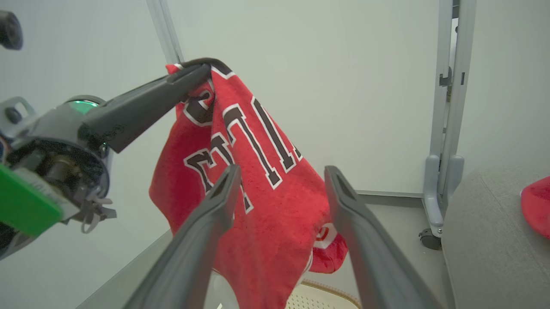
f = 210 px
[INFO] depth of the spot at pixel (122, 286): 0.73 metres
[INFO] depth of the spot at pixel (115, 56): 0.68 metres
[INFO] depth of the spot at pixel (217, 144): 0.15 metres
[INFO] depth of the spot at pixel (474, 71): 0.57 metres
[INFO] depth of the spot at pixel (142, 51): 0.75 metres
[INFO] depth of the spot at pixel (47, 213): 0.10 metres
